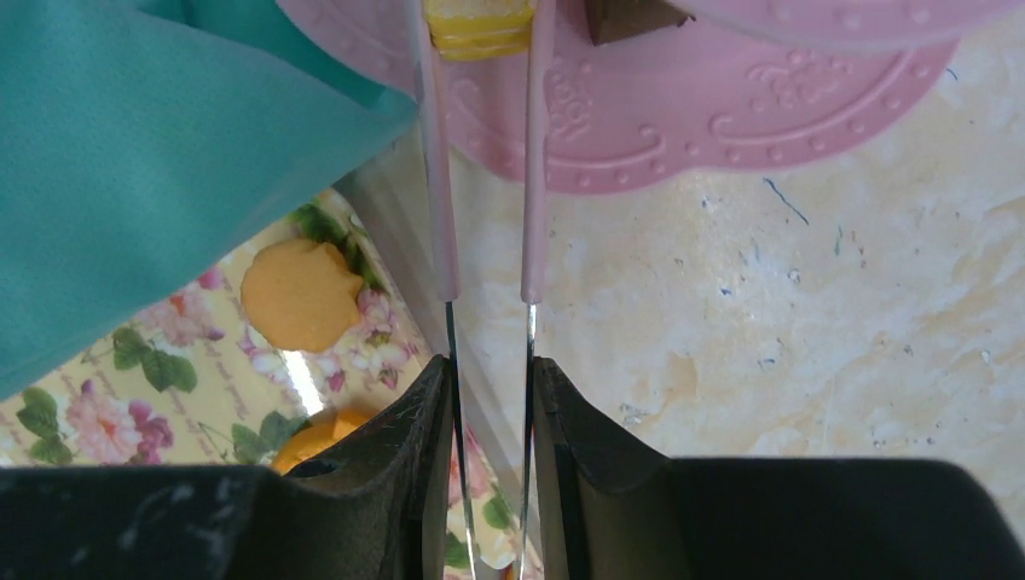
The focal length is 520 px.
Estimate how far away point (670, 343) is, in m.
0.204
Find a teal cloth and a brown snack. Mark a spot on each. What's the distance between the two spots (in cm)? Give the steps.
Teal cloth: pixel (186, 120), depth ≈ 11.8 cm
Brown snack: pixel (300, 284), depth ≈ 18.3 cm
Difference in the image plane ≈ 3.7 cm
Depth difference = 18.3 − 11.8 = 6.5 cm
Straight-line distance = √(difference in the image plane² + depth difference²) = √(3.7² + 6.5²) = 7.5 cm
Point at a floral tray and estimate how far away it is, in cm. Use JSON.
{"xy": [179, 393], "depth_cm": 21.0}
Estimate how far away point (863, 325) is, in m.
0.200
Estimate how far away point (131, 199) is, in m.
0.116
